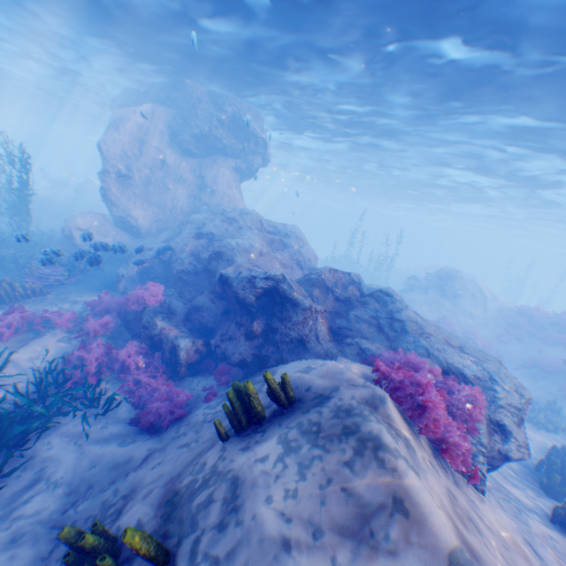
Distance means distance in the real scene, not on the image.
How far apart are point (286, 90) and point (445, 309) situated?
18874mm

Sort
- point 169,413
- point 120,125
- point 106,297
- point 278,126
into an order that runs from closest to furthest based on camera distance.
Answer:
point 169,413
point 106,297
point 120,125
point 278,126

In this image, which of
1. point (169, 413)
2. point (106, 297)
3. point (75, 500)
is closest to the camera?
point (75, 500)

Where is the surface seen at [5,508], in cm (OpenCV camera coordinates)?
(-457, 371, 466)

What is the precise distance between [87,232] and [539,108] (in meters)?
19.6

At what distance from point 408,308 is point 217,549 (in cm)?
815

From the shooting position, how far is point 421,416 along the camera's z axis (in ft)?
13.4

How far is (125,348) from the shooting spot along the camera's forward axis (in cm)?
830

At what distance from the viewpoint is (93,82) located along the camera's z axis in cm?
2320

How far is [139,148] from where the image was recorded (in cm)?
1766

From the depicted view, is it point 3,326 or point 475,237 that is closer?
point 3,326

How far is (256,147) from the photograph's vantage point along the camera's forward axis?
20484 mm

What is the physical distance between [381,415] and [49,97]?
149ft

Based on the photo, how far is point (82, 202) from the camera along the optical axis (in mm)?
33344

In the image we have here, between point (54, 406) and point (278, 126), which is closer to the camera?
point (54, 406)

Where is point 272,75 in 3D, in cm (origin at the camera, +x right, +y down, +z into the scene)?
(-55, -1114, 1520)

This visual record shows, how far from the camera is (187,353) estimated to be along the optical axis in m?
8.29

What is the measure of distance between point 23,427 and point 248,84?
18.8m

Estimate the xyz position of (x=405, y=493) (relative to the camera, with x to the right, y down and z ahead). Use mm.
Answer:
(1211, 2076, 2797)

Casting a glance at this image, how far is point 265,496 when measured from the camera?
2953mm

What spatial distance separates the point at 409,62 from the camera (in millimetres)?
11531

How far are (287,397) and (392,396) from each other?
2.46 metres

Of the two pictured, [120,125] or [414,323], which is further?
[120,125]
